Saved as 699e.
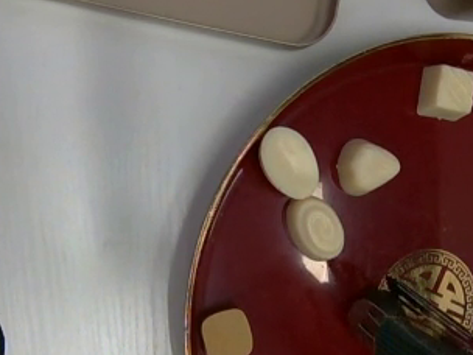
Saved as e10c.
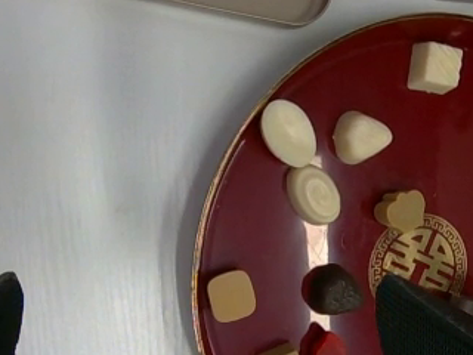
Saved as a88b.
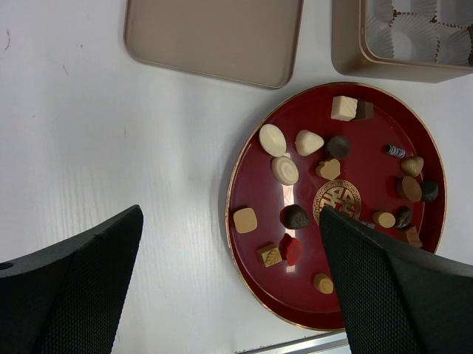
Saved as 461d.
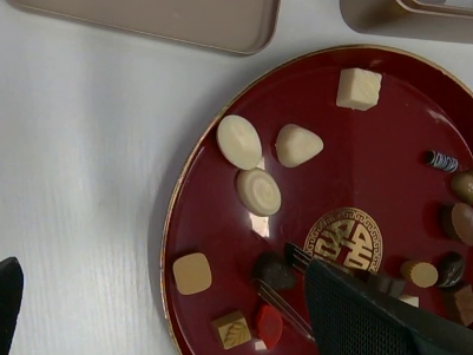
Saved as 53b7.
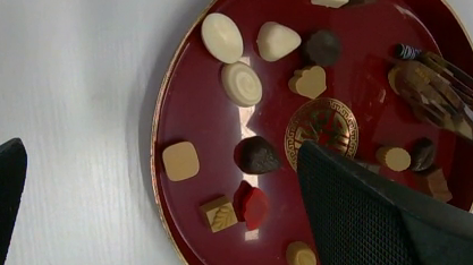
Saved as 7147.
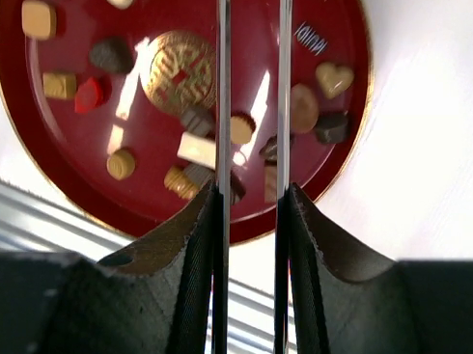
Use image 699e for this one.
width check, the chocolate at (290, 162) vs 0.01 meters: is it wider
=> yes
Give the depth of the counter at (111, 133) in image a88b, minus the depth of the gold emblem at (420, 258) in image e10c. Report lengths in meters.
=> -0.062 meters
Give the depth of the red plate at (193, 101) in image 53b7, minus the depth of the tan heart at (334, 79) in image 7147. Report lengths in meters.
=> 0.046 meters
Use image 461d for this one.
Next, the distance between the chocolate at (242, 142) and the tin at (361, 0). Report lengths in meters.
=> approximately 0.129 meters
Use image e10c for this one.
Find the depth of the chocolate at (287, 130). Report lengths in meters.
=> approximately 0.316 meters
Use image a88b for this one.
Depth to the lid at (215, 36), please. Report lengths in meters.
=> approximately 0.317 meters
